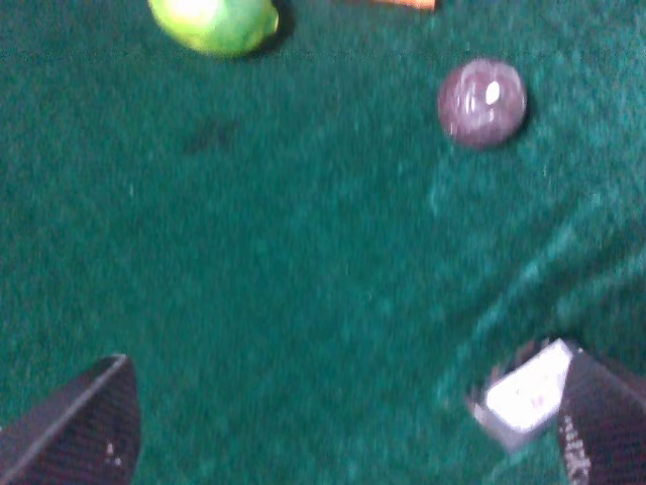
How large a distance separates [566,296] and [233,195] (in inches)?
10.01

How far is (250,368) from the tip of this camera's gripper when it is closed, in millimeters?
327

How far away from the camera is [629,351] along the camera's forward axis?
44.9cm

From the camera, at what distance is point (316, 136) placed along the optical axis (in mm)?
451

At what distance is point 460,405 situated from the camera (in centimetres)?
44.3

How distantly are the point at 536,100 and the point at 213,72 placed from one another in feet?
0.784

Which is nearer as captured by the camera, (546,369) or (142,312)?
(546,369)

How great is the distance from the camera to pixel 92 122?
1.472ft

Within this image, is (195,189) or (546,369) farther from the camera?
(195,189)

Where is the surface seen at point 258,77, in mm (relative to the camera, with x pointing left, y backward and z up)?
(52, -453, 125)

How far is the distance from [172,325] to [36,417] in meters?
0.354

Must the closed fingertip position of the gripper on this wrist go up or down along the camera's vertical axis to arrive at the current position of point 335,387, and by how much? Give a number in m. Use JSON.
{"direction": "down", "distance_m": 0.071}

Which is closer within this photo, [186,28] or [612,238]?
[186,28]

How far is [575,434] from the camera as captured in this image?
0.118 metres

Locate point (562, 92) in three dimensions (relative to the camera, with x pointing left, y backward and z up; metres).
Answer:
(-0.173, -0.457, 0.114)

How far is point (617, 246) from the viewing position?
1.487 ft

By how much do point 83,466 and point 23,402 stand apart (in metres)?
0.387

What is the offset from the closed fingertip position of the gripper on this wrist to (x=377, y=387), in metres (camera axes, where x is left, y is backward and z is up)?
(-0.031, -0.318, -0.071)

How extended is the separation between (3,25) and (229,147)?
0.187 meters

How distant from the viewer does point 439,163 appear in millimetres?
452

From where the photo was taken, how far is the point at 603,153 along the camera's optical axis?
1.495 feet

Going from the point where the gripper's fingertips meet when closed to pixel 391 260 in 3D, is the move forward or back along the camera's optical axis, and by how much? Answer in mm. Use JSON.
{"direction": "forward", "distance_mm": 323}

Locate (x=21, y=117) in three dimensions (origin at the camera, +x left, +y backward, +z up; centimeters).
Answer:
(22.3, -44.8, 9.3)

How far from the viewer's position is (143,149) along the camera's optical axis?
44.8cm

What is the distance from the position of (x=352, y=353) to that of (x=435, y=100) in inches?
7.69
